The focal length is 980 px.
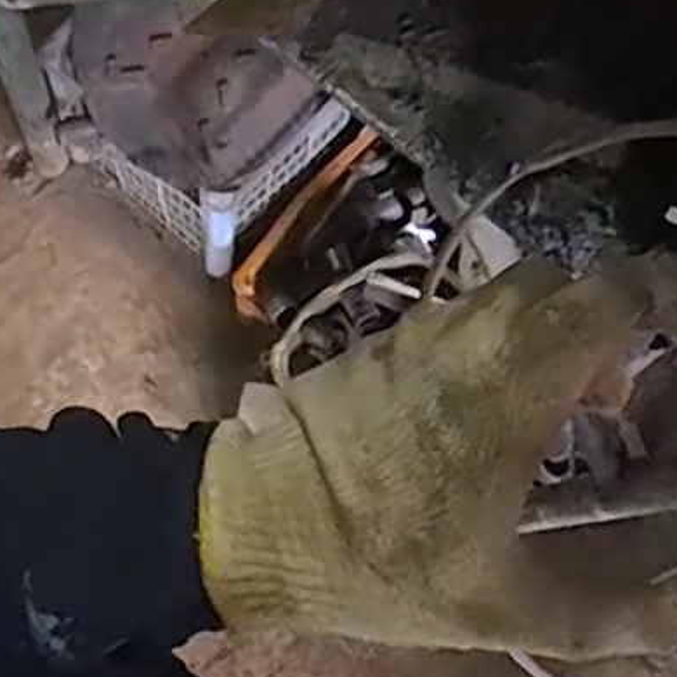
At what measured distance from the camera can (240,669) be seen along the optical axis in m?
1.26

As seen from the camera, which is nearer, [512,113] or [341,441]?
[341,441]

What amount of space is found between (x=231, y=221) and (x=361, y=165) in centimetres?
20.6

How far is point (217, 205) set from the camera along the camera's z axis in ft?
3.74

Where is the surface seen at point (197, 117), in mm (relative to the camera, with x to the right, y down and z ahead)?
(-180, -278, 1219)

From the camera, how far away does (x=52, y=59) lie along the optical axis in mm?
1147

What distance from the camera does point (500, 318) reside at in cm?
29.8

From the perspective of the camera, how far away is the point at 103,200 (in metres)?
1.36

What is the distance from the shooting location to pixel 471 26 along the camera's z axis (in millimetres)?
509

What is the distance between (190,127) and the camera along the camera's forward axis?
1220 mm

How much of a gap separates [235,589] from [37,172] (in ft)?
3.88

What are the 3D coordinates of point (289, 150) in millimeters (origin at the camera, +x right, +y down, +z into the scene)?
(-62, -225, 1167)

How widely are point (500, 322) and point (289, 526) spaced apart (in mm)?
89

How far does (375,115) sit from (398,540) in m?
0.26

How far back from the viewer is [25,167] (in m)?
1.37

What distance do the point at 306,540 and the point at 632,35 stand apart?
0.34m

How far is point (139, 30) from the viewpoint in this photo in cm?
118.3

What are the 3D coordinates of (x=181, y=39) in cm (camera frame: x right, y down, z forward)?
(-19.6, -37.0, 119.7)

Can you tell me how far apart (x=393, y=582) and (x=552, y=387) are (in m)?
0.07
